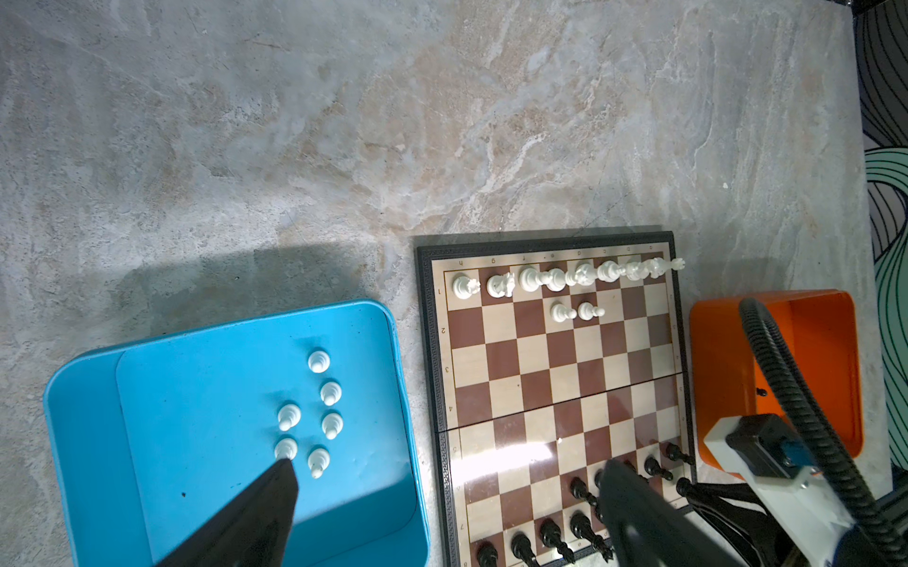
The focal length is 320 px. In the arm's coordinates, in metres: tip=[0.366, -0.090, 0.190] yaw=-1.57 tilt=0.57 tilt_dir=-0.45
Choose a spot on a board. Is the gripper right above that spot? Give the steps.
Board: at (553, 396)
Going straight down, the gripper lands at: (385, 366)
Error right in the picture ≈ 0.154 m
Error up in the picture ≈ -0.033 m
Picture right, in the arm's axes = (cos(yaw), sin(yaw)) = (cos(-1.57), sin(-1.57)) = (0.001, -1.000)
Picture up, in the arm's axes = (-sin(yaw), cos(yaw)) = (1.000, 0.001)
Move = error right × picture right + error up × picture up = 0.154 × (0.001, -1.000) + (-0.033) × (1.000, 0.001) = (-0.033, -0.154) m
New position = tip + move = (0.366, -0.090) + (-0.033, -0.154) = (0.333, -0.244) m
Distance to move = √((-0.033)² + (-0.154)²) = 0.157 m
Lined up (within 0.02 m)? 0.157 ≥ 0.02, so no
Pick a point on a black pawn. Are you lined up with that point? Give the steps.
Black pawn: at (550, 532)
Going straight down, the gripper lands at: (385, 366)
Error right in the picture ≈ 0.146 m
Error up in the picture ≈ -0.145 m
Picture right, in the arm's axes = (cos(yaw), sin(yaw)) = (cos(-1.57), sin(-1.57)) = (0.001, -1.000)
Picture up, in the arm's axes = (-sin(yaw), cos(yaw)) = (1.000, 0.001)
Move = error right × picture right + error up × picture up = 0.146 × (0.001, -1.000) + (-0.145) × (1.000, 0.001) = (-0.145, -0.146) m
New position = tip + move = (0.366, -0.090) + (-0.145, -0.146) = (0.221, -0.236) m
Distance to move = √((-0.145)² + (-0.146)²) = 0.206 m
Lined up (within 0.02 m)? 0.206 ≥ 0.02, so no
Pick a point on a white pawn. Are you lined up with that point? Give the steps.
White pawn: at (319, 459)
Going straight down, the gripper lands at: (385, 366)
Error right in the picture ≈ -0.051 m
Error up in the picture ≈ -0.063 m
Picture right, in the arm's axes = (cos(yaw), sin(yaw)) = (cos(-1.57), sin(-1.57)) = (0.001, -1.000)
Picture up, in the arm's axes = (-sin(yaw), cos(yaw)) = (1.000, 0.001)
Move = error right × picture right + error up × picture up = -0.051 × (0.001, -1.000) + (-0.063) × (1.000, 0.001) = (-0.063, 0.051) m
New position = tip + move = (0.366, -0.090) + (-0.063, 0.051) = (0.303, -0.039) m
Distance to move = √((-0.063)² + 0.051²) = 0.081 m
Lined up (within 0.02 m)? 0.081 ≥ 0.02, so no
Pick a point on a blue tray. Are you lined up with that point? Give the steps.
Blue tray: at (162, 410)
Going straight down, the gripper lands at: (385, 366)
Error right in the picture ≈ -0.154 m
Error up in the picture ≈ -0.020 m
Picture right, in the arm's axes = (cos(yaw), sin(yaw)) = (cos(-1.57), sin(-1.57)) = (0.001, -1.000)
Picture up, in the arm's axes = (-sin(yaw), cos(yaw)) = (1.000, 0.001)
Move = error right × picture right + error up × picture up = -0.154 × (0.001, -1.000) + (-0.020) × (1.000, 0.001) = (-0.020, 0.154) m
New position = tip + move = (0.366, -0.090) + (-0.020, 0.154) = (0.346, 0.064) m
Distance to move = √((-0.020)² + 0.154²) = 0.155 m
Lined up (within 0.02 m)? 0.155 ≥ 0.02, so no
